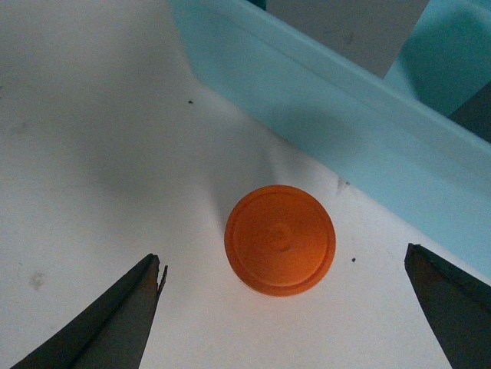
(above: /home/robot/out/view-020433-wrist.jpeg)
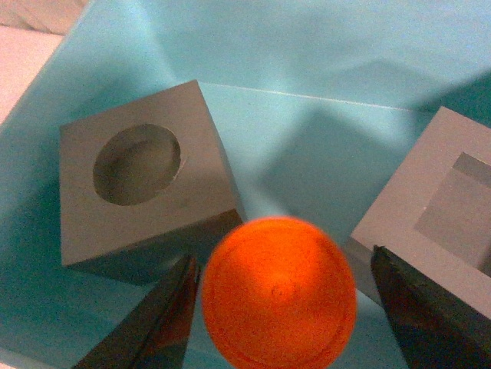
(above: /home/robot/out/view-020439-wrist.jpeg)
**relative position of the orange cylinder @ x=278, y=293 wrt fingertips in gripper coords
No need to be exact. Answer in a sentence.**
For the tool tip to get to the orange cylinder @ x=278, y=293, move it 2 mm right, 5 mm down and 11 mm back.

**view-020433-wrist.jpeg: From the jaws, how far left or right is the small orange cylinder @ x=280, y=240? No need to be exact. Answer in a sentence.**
The side offset from the fingertips to the small orange cylinder @ x=280, y=240 works out to 6 mm right.

